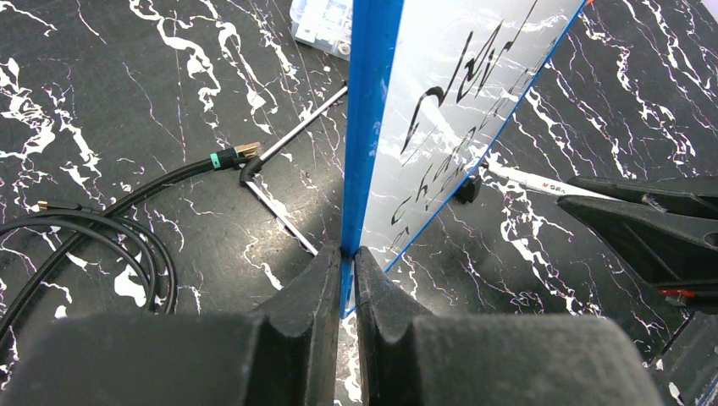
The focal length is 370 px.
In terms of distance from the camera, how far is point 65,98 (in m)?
0.300

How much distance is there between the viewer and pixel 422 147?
121 millimetres

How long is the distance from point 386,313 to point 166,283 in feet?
0.861

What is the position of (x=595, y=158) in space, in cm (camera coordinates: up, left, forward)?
(5.7, -28.9, 43.0)

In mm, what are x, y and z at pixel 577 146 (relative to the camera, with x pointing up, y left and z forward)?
(70, -265, 427)

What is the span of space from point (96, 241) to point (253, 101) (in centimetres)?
17.5

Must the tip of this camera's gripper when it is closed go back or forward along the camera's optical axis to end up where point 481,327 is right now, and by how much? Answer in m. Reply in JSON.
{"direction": "back", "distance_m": 0.117}

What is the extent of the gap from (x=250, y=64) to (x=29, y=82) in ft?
0.585

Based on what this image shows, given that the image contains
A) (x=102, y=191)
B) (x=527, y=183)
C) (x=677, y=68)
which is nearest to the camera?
(x=527, y=183)

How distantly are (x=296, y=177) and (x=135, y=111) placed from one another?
148 millimetres

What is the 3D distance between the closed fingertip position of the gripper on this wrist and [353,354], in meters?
0.195

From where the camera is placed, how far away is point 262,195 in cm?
31.7

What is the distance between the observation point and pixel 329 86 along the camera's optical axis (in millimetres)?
363

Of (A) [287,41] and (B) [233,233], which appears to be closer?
(B) [233,233]

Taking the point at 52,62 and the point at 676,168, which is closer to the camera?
the point at 52,62

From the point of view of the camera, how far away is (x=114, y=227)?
0.894 feet

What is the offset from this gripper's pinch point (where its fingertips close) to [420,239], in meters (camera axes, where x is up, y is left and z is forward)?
(-0.014, -0.067, 0.200)

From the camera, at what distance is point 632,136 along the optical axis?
1.487 feet

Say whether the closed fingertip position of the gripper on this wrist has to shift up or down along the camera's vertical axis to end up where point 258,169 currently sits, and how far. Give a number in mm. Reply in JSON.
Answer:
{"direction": "up", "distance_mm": 50}

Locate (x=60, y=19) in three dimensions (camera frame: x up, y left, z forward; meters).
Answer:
(0.162, 0.253, 0.313)

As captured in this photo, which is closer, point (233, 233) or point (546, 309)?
point (233, 233)

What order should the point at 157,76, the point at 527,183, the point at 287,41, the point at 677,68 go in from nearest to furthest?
1. the point at 527,183
2. the point at 157,76
3. the point at 287,41
4. the point at 677,68

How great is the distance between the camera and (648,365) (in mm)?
384

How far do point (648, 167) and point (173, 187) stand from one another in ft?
1.764

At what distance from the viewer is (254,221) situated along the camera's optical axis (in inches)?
12.43

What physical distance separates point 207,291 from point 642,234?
30.8 cm

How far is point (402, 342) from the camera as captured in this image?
0.037 meters
